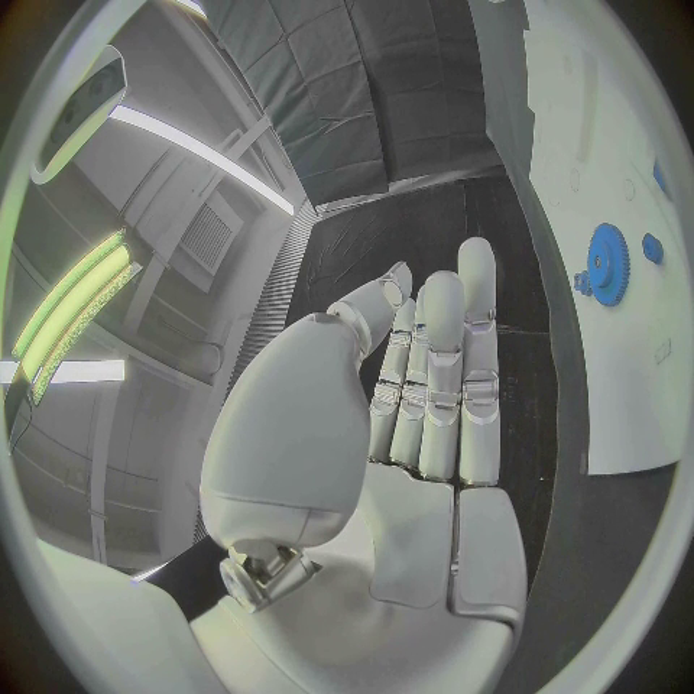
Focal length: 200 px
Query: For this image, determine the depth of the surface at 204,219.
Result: Approximately 1.317 m
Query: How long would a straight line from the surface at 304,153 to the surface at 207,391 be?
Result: Approximately 1.514 m
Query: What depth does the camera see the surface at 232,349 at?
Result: Approximately 1.351 m
